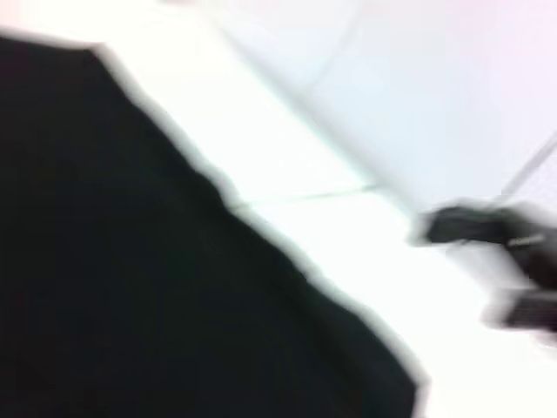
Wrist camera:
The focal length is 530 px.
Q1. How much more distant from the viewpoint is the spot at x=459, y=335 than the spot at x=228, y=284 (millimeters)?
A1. roughly 167 millimetres

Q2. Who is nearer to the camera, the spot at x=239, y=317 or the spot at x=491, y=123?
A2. the spot at x=239, y=317

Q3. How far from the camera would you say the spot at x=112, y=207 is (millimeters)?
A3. roughly 441 millimetres

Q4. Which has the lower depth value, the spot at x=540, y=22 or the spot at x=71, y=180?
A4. the spot at x=71, y=180

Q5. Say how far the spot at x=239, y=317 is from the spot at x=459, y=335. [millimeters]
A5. roughly 312 millimetres

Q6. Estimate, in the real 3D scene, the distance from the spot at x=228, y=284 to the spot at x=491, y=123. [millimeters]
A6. roughly 570 millimetres

